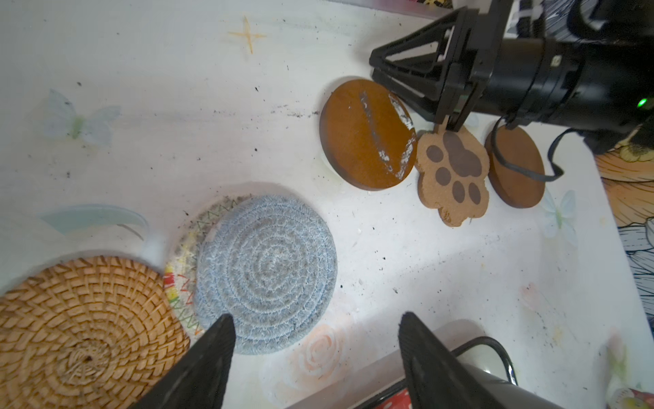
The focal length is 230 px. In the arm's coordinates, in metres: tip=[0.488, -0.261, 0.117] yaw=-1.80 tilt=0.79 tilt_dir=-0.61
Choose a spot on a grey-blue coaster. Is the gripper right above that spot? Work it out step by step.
Grey-blue coaster: pixel (266, 263)
Spot straight below the gripper: (276, 298)
Gap right in the picture ~ -0.009 m
Gap up in the picture ~ 0.024 m
Picture right, in the arm's axes = (cos(yaw), sin(yaw)) = (cos(-1.80), sin(-1.80)) = (-0.227, -0.974)
Picture up, in the arm's axes = (-sin(yaw), cos(yaw)) = (0.974, -0.227)
Move = gap right * picture right + gap up * picture up = -0.009 * (-0.227, -0.974) + 0.024 * (0.974, -0.227) = (0.025, 0.003) m
Target = tip + move = (0.488, -0.261) + (0.025, 0.003) = (0.513, -0.258) m
Distance to move = sqrt(0.025**2 + 0.003**2) = 0.025 m
Lined up (within 0.02 m)? 0.025 >= 0.02, so no
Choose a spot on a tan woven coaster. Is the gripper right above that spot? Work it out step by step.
Tan woven coaster: pixel (94, 337)
Spot straight below the gripper: (276, 298)
Gap right in the picture ~ -0.108 m
Gap up in the picture ~ -0.016 m
Picture right, in the arm's axes = (cos(yaw), sin(yaw)) = (cos(-1.80), sin(-1.80)) = (-0.227, -0.974)
Picture up, in the arm's axes = (-sin(yaw), cos(yaw)) = (0.974, -0.227)
Move = gap right * picture right + gap up * picture up = -0.108 * (-0.227, -0.974) + (-0.016) * (0.974, -0.227) = (0.009, 0.109) m
Target = tip + move = (0.488, -0.261) + (0.009, 0.109) = (0.497, -0.152) m
Distance to move = sqrt(0.009**2 + 0.109**2) = 0.109 m
Lined up (within 0.02 m)? 0.109 >= 0.02, so no
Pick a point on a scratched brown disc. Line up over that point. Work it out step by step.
Scratched brown disc: pixel (366, 125)
Spot straight below the gripper: (276, 298)
Gap right in the picture ~ 0.084 m
Gap up in the picture ~ 0.148 m
Picture right, in the arm's axes = (cos(yaw), sin(yaw)) = (cos(-1.80), sin(-1.80)) = (-0.227, -0.974)
Picture up, in the arm's axes = (-sin(yaw), cos(yaw)) = (0.974, -0.227)
Move = gap right * picture right + gap up * picture up = 0.084 * (-0.227, -0.974) + 0.148 * (0.974, -0.227) = (0.125, -0.115) m
Target = tip + move = (0.488, -0.261) + (0.125, -0.115) = (0.613, -0.376) m
Distance to move = sqrt(0.125**2 + (-0.115)**2) = 0.170 m
Lined up before the move (within 0.02 m)? 0.170 >= 0.02, so no
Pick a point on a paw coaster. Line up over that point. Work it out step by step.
Paw coaster: pixel (453, 156)
Spot straight below the gripper: (276, 298)
Gap right in the picture ~ 0.205 m
Gap up in the picture ~ 0.136 m
Picture right, in the arm's axes = (cos(yaw), sin(yaw)) = (cos(-1.80), sin(-1.80)) = (-0.227, -0.974)
Picture up, in the arm's axes = (-sin(yaw), cos(yaw)) = (0.974, -0.227)
Move = gap right * picture right + gap up * picture up = 0.205 * (-0.227, -0.974) + 0.136 * (0.974, -0.227) = (0.086, -0.231) m
Target = tip + move = (0.488, -0.261) + (0.086, -0.231) = (0.574, -0.492) m
Distance to move = sqrt(0.086**2 + (-0.231)**2) = 0.246 m
Lined up before the move (within 0.02 m)? 0.246 >= 0.02, so no
